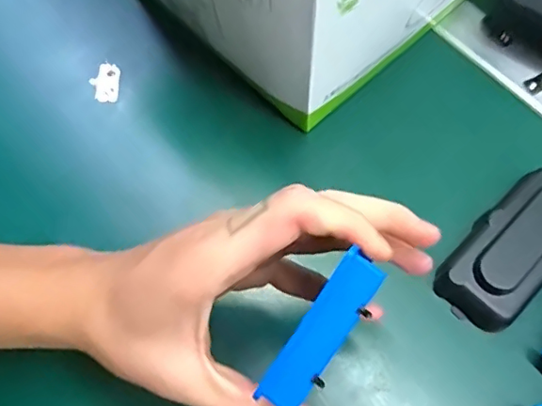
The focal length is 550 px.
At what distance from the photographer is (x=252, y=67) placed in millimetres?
341

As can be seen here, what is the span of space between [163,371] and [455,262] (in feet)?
0.586

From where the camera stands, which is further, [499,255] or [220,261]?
[499,255]

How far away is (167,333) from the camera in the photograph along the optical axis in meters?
0.220

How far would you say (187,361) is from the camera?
21.9 cm

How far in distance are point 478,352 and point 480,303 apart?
3.7 cm

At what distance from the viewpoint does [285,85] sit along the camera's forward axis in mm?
336

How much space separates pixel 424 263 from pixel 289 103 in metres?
0.147

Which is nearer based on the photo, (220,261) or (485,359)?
(220,261)

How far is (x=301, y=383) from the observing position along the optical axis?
8.00 inches

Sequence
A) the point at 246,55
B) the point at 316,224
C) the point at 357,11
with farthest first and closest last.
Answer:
the point at 246,55
the point at 357,11
the point at 316,224

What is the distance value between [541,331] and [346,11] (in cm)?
21.6

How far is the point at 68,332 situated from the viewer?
0.794ft

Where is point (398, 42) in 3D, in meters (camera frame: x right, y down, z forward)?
(0.084, -0.106, 0.361)

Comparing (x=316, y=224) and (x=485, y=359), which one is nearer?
(x=316, y=224)

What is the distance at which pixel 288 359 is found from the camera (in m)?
0.202

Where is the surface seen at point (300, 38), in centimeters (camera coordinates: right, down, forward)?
(1.6, -8.8, 29.3)

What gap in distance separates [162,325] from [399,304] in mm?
175

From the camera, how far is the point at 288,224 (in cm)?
20.6

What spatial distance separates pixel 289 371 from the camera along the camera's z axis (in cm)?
20.3

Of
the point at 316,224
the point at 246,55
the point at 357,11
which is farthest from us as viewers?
the point at 246,55

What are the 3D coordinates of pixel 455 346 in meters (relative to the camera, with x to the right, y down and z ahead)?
(0.112, 0.087, 0.324)

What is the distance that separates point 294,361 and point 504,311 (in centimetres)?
15.7
